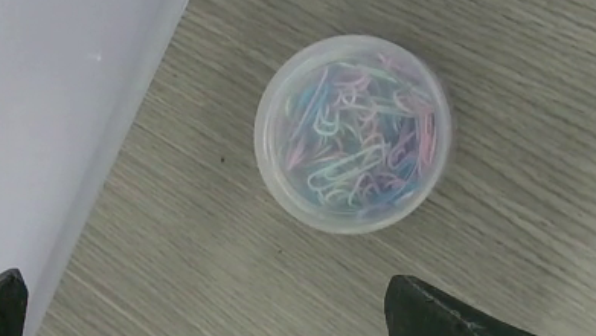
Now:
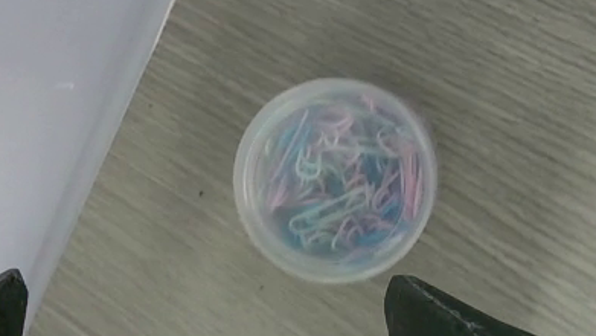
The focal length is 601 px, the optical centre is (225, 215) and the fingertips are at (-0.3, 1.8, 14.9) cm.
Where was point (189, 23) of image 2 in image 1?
out of view
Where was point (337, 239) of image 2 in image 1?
[353, 195]
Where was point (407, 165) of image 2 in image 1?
[423, 124]
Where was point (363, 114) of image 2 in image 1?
[380, 74]
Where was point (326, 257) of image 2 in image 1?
[343, 211]
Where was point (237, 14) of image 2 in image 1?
out of view
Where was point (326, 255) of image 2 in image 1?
[343, 210]
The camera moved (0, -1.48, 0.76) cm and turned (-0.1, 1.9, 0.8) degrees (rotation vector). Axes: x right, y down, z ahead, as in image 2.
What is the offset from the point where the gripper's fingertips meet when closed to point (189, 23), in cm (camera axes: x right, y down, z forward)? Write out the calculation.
Match in image 1: out of view, so can't triangulate
Depth ≈ 24.5 cm
Right of the camera = (x − centre x) × depth ÷ focal length = (189 − 225) × 24.5 ÷ 601 = -1.5 cm
Down from the camera = (y − centre y) × depth ÷ focal length = (23 − 215) × 24.5 ÷ 601 = -7.8 cm
From the fingertips = (right, down, depth) − fingertips = (-1.5, -7.8, 24.5) − (-0.3, 1.8, 14.9) = (-1.2, -9.6, 9.6) cm
Would closing now pinch that exact spot? no
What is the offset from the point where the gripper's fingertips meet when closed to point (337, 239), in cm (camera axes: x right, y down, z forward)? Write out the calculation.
Match in image 1: (353, 195)
Lens distortion: small
With the camera's turn undone = (353, 195) rotated by (0.1, -1.9, -0.8) degrees = (332, 192)
Shift in y = 192 − 239 = -47 px
Pixels from centre = 192 − 215 = -23 px
Depth = (focal length × move down − pixels from centre × move ahead) ÷ shift = (601 × (-1.48) − (-23) × 0.76) ÷ (-47) = (-889.48 − (-17.48)) ÷ (-47) = -872 ÷ (-47) = 18.6 cm
Right of the camera = (x − centre x) × depth ÷ focal length = (337 − 225) × 18.6 ÷ 601 = 3.5 cm
Down from the camera = (y − centre y) × depth ÷ focal length = (239 − 215) × 18.6 ÷ 601 = 0.7 cm
From the fingertips = (right, down, depth) − fingertips = (3.5, 0.7, 18.6) − (-0.3, 1.8, 14.9) = (3.8, -1.1, 3.7) cm
Would closing now pinch that exact spot? no
